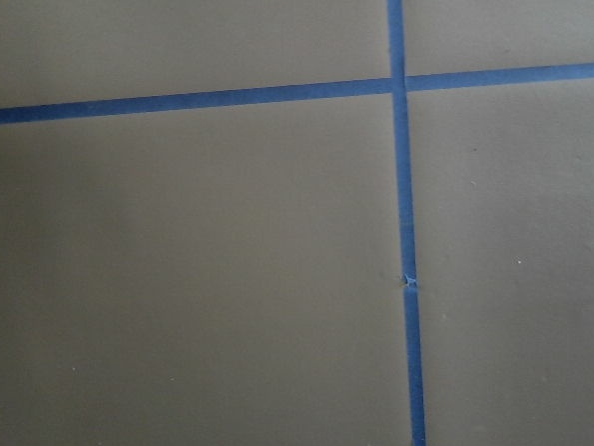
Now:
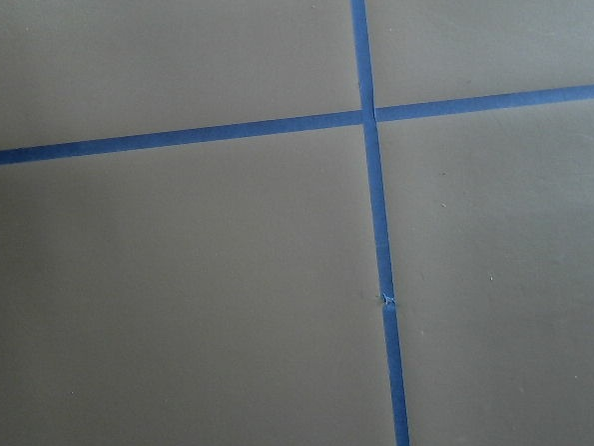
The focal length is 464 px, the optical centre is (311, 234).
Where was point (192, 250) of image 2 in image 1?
[205, 222]
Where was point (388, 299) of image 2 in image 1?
[410, 280]
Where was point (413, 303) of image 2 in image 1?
[436, 285]
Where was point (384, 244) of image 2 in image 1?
[409, 222]
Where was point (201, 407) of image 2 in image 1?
[210, 387]
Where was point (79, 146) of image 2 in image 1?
[86, 106]
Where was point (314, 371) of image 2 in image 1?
[330, 353]
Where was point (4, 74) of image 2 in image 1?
[5, 25]
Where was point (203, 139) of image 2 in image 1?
[219, 103]
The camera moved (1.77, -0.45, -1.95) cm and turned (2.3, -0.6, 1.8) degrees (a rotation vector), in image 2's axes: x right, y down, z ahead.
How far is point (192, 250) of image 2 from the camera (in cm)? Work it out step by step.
Match in image 1: (205, 222)
Lens distortion: small
With the camera's turn undone = (205, 222) rotated by (-2.3, 0.6, -1.8) degrees = (210, 244)
Shift in x = 210 - 192 = 18 px
Pixels from centre = 210 - 311 = -101 px
Depth = (focal length × move right - pixels from centre × move ahead) / shift = (464 × 1.77 - (-101) × (-1.95)) / 18 = (821.28 - 196.95) / 18 = 624.33 / 18 = 34.7 cm
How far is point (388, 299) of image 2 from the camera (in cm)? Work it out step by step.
Match in image 1: (410, 280)
Lens distortion: small
With the camera's turn undone = (410, 280) rotated by (-2.3, 0.6, -1.8) degrees = (417, 296)
Shift in x = 417 - 388 = 29 px
Pixels from centre = 417 - 311 = 106 px
Depth = (focal length × move right - pixels from centre × move ahead) / shift = (464 × 1.77 - 106 × (-1.95)) / 29 = (821.28 - (-206.7)) / 29 = 1027.98 / 29 = 35.4 cm
